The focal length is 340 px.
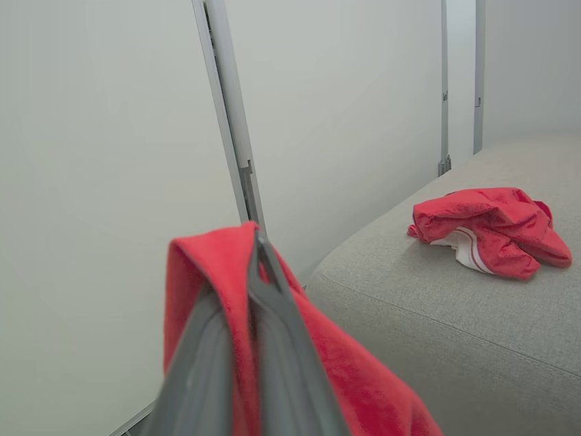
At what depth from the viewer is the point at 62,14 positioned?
48.1 centimetres

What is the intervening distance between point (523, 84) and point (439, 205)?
112.1cm

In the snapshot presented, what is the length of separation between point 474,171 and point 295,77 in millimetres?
506

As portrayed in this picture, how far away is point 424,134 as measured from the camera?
1.420 metres

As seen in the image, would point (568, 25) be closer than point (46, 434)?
No

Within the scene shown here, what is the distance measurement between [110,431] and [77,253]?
1.290 feet

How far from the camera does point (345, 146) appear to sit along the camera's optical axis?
106.1 cm

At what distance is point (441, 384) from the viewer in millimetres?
451

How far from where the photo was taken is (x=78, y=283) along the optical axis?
56.1 cm

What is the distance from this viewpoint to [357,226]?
46.75 inches

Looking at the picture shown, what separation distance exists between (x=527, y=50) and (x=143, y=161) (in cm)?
136.7

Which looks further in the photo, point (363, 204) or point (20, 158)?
point (363, 204)

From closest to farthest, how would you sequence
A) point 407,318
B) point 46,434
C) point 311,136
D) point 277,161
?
1. point 407,318
2. point 46,434
3. point 277,161
4. point 311,136

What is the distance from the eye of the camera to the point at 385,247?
619 mm

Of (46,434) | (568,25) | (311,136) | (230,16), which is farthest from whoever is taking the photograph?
(568,25)

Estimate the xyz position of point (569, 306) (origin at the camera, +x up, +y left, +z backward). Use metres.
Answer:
(-0.104, -0.326, -0.417)

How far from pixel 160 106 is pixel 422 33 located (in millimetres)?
1075

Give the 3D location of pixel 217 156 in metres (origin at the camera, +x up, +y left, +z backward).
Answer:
(0.136, 0.162, -0.736)

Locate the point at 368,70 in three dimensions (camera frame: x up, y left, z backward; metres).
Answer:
(0.459, -0.240, -1.071)

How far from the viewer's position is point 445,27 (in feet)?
4.531

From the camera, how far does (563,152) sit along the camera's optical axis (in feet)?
2.831

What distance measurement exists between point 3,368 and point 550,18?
1747mm

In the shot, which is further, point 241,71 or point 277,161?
point 277,161
